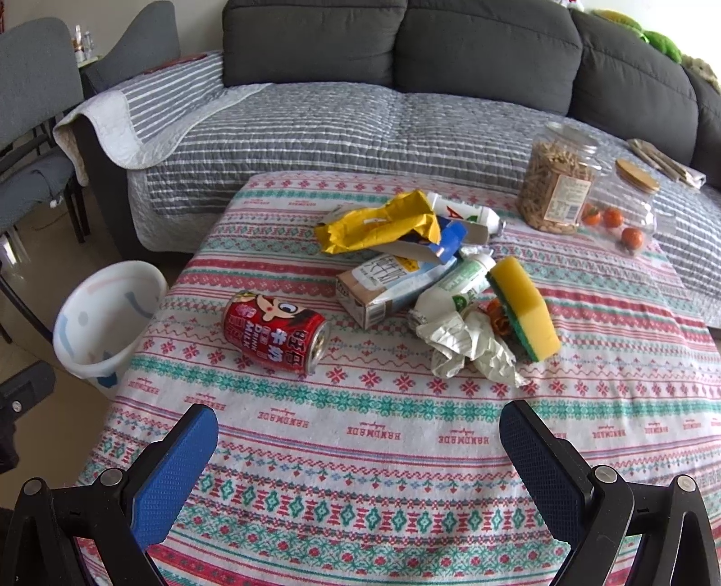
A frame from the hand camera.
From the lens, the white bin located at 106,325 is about 0.412m away.
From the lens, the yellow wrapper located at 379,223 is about 0.325m away.
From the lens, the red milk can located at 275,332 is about 0.256m away.
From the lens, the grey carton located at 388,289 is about 0.309m away.
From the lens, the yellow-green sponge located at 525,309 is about 0.243m away.
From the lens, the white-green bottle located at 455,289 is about 0.312m away.
